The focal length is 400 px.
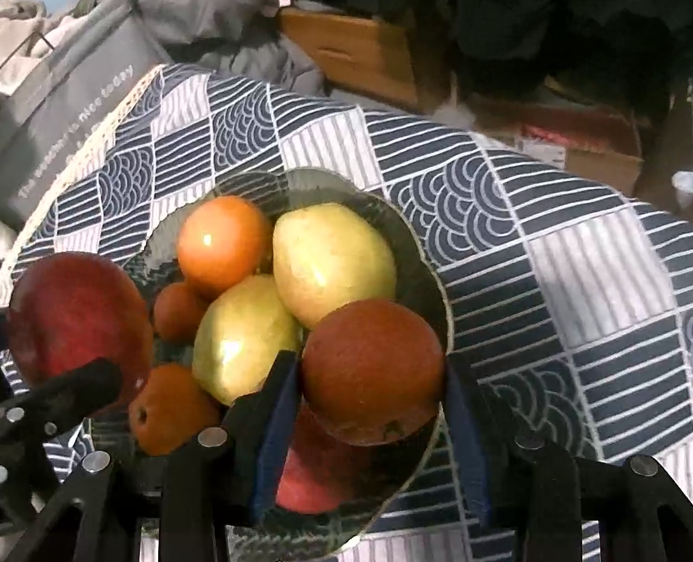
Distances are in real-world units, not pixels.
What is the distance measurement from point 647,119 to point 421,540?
0.612 meters

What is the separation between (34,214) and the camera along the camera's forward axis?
385mm

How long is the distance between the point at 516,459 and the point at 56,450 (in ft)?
1.204

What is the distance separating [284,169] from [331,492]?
9.52 inches

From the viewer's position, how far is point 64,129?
0.400 metres

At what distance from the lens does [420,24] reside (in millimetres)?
566

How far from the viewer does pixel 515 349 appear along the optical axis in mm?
199

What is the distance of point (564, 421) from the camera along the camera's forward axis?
170 mm

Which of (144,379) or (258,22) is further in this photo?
(258,22)

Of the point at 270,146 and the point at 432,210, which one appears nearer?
the point at 432,210

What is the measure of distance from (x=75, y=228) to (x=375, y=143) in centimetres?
33.9

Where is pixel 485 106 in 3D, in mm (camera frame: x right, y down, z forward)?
(243, -308, 629)

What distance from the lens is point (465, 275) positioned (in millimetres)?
227

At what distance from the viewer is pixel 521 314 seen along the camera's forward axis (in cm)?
20.5

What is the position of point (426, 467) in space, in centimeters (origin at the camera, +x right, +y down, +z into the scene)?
(4.0, 9.8, 19.0)

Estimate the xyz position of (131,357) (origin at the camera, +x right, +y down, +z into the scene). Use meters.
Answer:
(-0.087, 0.032, 0.143)

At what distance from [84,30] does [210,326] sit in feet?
1.445

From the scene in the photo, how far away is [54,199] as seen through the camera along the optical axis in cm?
38.3

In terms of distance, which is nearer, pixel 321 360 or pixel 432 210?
pixel 321 360

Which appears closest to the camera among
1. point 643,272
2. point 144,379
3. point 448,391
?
point 448,391

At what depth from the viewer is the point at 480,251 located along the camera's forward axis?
0.747 feet

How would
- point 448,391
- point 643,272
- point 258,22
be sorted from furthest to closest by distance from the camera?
point 258,22 > point 643,272 > point 448,391

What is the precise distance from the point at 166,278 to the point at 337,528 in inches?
8.64
